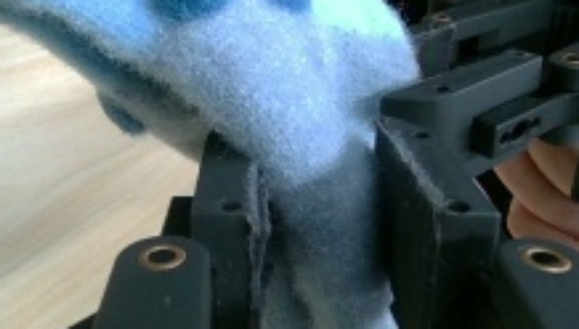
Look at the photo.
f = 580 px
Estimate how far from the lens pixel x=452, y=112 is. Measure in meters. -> 0.102 meters.
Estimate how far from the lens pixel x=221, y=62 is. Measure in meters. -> 0.086 meters.
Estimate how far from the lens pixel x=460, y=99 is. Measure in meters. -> 0.102 meters.
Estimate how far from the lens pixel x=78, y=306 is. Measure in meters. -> 0.231 meters.
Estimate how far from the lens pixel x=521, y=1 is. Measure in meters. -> 0.169 meters.
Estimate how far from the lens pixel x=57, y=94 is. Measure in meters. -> 0.272 meters.
